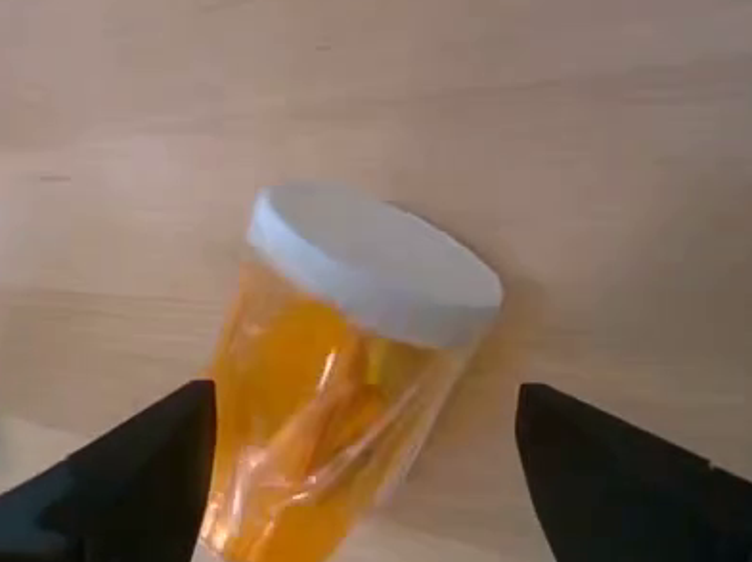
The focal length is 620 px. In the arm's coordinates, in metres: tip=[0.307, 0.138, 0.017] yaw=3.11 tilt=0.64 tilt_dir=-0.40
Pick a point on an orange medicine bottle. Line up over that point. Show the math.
Orange medicine bottle: at (345, 406)
Spot straight below the gripper: (382, 401)
Offset right in the image ≈ -0.006 m
Offset up in the image ≈ 0.000 m
Image right, in the arm's axes = (cos(yaw), sin(yaw)) = (cos(3.11), sin(3.11)) = (-1.000, 0.032)
Image up, in the arm's axes = (-sin(yaw), cos(yaw)) = (-0.032, -1.000)
Move = offset right × image right + offset up × image up = -0.006 × (-1.000, 0.032) + 0.000 × (-0.032, -1.000) = (0.006, 0.000) m
Target = tip + move = (0.307, 0.138) + (0.006, 0.000) = (0.313, 0.138) m
Distance to move = √(0.006² + 0.000²) = 0.006 m
Already lined up (within 0.02 m)? 0.006 < 0.02, so yes
